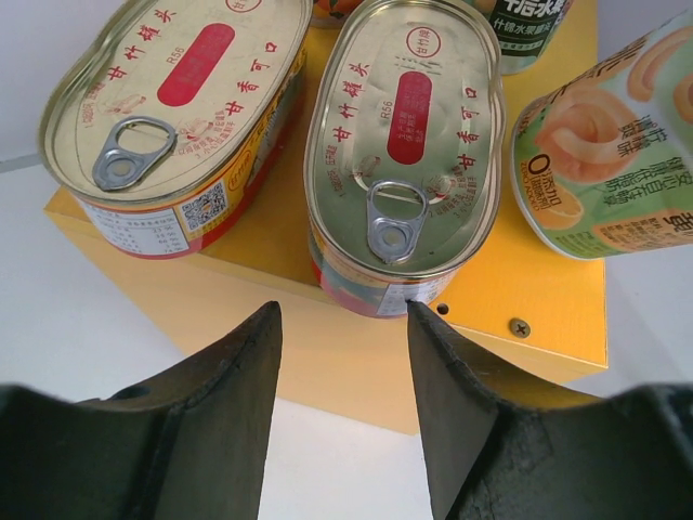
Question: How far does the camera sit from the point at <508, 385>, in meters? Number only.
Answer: 0.077

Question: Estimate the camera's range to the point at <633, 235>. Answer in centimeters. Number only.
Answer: 14.6

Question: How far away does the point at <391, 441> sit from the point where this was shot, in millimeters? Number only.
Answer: 471

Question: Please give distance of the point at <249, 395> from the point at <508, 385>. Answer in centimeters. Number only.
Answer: 5.9

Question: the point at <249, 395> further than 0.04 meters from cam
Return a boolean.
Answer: true

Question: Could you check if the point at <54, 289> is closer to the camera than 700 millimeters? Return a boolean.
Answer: true

